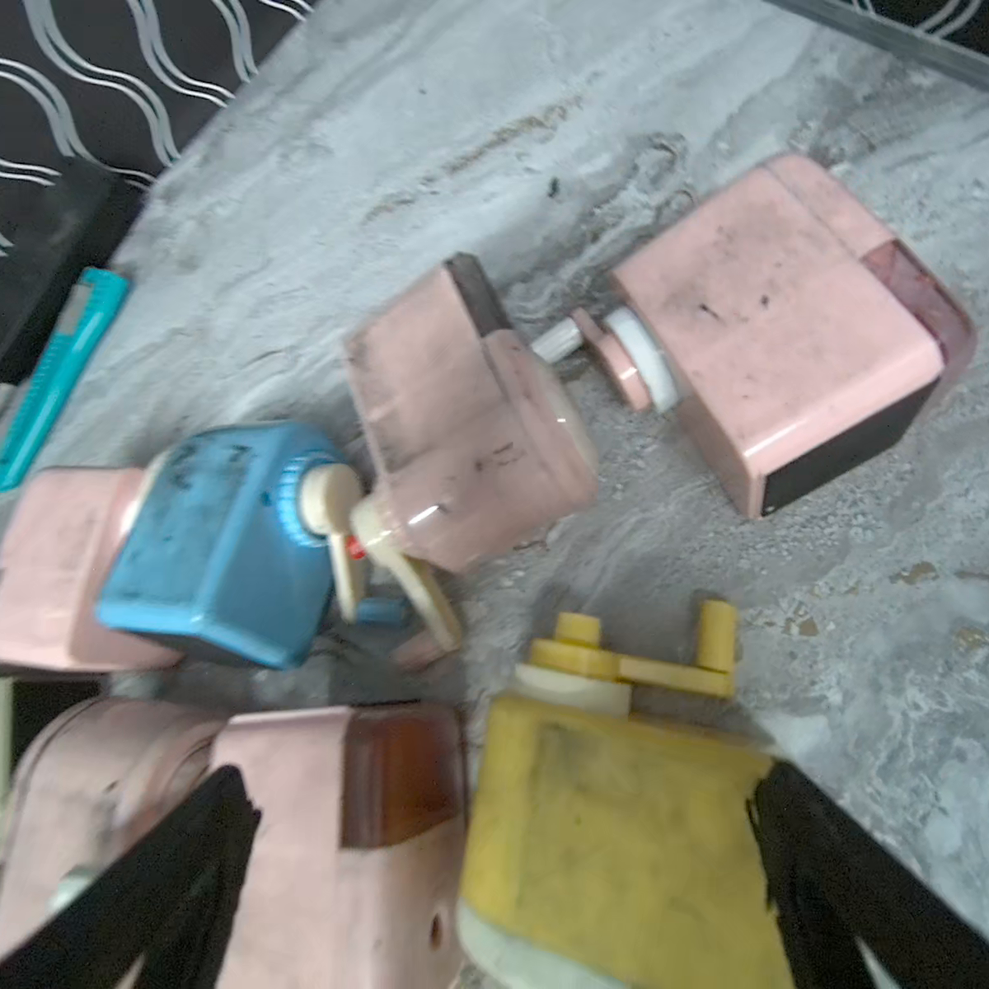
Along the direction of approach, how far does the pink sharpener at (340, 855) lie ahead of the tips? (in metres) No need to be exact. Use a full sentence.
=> Depth-wise, along the approach, the pink sharpener at (340, 855) lies in front of the fingers by 0.03 metres.
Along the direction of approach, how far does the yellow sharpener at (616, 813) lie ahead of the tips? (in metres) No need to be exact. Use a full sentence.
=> Depth-wise, along the approach, the yellow sharpener at (616, 813) lies in front of the fingers by 0.02 metres.
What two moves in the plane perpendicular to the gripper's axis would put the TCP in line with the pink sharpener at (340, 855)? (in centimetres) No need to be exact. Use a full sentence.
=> In the gripper's own frame, pointing the fingers straight at the pink sharpener at (340, 855) calls for a shift of 5 centimetres to the left and 6 centimetres down.
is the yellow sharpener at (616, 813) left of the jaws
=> nope
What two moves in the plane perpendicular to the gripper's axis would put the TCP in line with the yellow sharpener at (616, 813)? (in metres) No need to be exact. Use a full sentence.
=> To center the yellow sharpener at (616, 813) on the tool axis, the gripper moves 0.02 metres to the right and 0.04 metres down.
